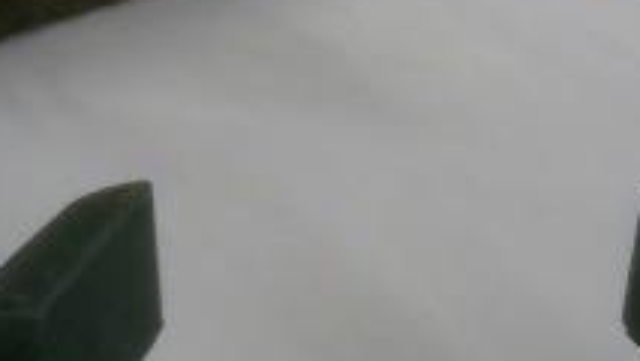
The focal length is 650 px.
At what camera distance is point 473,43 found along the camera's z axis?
37.8 cm

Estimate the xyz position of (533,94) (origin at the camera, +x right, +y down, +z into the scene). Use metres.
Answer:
(0.115, -0.046, 0.347)

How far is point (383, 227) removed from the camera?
0.921 feet

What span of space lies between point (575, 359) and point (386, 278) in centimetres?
7.7

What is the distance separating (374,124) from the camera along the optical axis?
325 millimetres

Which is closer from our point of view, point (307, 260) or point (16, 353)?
point (16, 353)

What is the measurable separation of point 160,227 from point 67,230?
19.5 cm

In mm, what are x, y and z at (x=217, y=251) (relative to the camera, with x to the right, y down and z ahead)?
(-42, 29, 268)

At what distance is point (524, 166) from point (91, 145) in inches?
8.03

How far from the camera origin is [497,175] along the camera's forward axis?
1.001 ft

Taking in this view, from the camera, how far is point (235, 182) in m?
0.294

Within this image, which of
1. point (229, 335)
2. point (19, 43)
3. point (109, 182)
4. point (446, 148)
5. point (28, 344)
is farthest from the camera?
point (19, 43)

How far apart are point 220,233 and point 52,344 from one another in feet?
0.673

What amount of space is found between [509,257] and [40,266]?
22.7cm

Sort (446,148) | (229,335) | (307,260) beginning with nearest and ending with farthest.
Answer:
1. (229,335)
2. (307,260)
3. (446,148)

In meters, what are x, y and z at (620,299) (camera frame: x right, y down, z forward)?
(0.121, 0.048, 0.261)

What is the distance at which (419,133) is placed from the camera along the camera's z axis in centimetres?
32.2

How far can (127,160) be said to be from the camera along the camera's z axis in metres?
0.299

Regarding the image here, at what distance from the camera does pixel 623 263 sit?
0.897 ft

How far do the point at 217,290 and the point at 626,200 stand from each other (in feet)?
0.621

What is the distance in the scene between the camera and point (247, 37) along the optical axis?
36.8 centimetres

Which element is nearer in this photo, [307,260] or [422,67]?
[307,260]
